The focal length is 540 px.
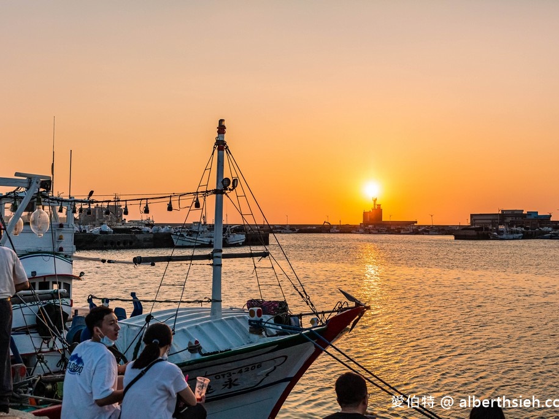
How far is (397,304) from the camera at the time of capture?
39720mm

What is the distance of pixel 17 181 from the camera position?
9.58 meters

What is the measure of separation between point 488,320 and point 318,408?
18996mm

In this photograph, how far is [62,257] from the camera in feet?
50.9

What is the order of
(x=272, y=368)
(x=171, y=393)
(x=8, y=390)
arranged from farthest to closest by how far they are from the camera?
(x=272, y=368) → (x=8, y=390) → (x=171, y=393)

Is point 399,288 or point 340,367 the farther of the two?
point 399,288

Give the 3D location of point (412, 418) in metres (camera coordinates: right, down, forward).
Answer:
(3.82, 6.01, 15.67)

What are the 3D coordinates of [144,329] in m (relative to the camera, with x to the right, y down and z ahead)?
(-3.01, 2.67, 12.09)

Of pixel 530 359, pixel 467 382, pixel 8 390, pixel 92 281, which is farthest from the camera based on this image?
pixel 92 281

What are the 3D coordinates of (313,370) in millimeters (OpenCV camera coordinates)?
(1243, 5928, 20061)

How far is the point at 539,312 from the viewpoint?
1381 inches

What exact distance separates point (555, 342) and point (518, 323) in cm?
492

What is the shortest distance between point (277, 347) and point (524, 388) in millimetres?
10994

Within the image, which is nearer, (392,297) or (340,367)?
(340,367)

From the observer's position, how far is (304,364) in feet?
43.0

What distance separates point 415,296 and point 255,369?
34543 millimetres

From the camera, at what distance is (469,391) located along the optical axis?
17880 mm

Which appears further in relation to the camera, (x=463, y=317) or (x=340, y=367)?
(x=463, y=317)

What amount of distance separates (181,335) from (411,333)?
1857cm

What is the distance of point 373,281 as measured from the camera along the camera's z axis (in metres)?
59.3

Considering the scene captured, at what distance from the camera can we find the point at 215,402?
1183cm

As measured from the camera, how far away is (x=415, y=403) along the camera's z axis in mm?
14273

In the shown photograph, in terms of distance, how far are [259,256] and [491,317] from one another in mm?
23771
